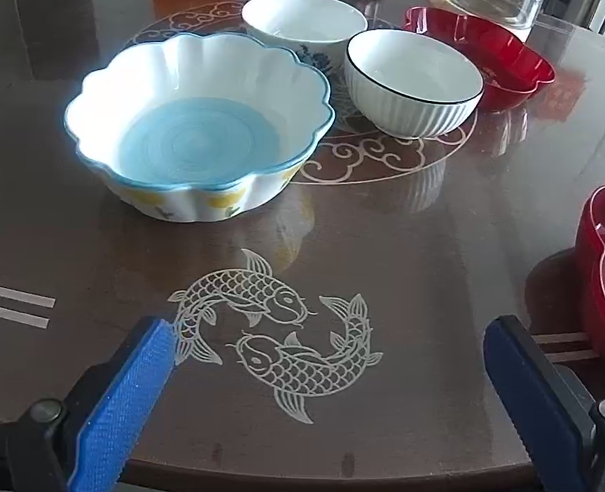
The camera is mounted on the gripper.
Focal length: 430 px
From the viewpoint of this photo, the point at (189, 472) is 18.0 cm away.
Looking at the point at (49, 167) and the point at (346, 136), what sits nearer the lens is the point at (49, 167).
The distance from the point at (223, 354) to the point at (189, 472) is 6.5 cm.
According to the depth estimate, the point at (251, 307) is 23.6 cm from the camera.
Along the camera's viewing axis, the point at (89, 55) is 37.6 cm out.
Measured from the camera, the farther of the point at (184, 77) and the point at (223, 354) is the point at (184, 77).
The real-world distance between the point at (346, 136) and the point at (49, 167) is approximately 23.4 cm.
